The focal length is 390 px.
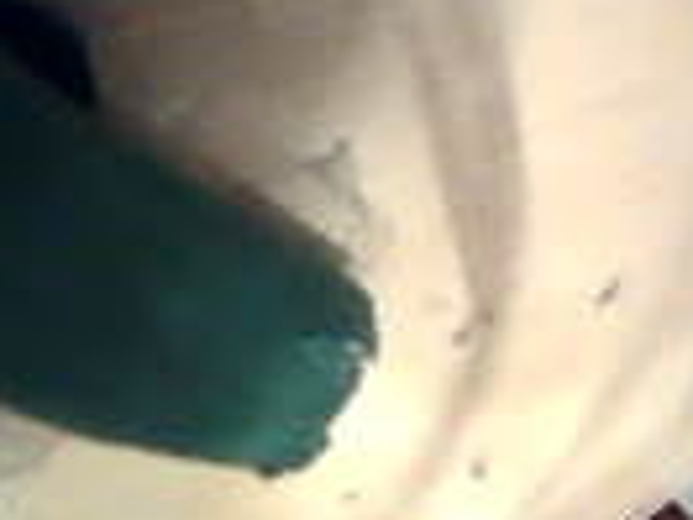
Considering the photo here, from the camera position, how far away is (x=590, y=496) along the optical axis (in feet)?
0.47

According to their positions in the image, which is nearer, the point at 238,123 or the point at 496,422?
the point at 238,123

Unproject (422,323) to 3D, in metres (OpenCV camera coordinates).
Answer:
(0.014, 0.012, 0.072)

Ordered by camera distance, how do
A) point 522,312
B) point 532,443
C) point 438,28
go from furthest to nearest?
point 532,443 → point 522,312 → point 438,28

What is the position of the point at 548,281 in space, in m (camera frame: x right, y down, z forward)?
(0.040, 0.006, 0.074)

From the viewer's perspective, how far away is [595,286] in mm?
78

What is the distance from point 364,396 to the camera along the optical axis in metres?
0.08

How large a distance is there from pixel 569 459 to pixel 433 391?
0.252 feet

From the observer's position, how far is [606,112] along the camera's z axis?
0.191ft

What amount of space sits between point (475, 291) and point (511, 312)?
0.038ft

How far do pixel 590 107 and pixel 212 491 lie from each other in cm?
11.5

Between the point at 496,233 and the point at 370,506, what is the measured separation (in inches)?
3.28

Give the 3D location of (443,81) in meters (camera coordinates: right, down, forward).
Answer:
(0.014, -0.026, 0.052)

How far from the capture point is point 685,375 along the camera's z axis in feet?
0.37

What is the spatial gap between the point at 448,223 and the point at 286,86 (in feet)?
0.11

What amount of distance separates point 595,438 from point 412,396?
8.3 cm

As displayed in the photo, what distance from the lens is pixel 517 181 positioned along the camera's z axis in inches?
2.43

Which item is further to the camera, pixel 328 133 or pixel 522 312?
pixel 522 312

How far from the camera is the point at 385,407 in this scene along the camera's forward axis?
0.269 feet

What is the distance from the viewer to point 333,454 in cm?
8.7

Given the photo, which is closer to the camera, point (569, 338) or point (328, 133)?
point (328, 133)

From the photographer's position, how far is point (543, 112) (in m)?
0.06

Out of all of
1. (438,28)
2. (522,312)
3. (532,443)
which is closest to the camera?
(438,28)
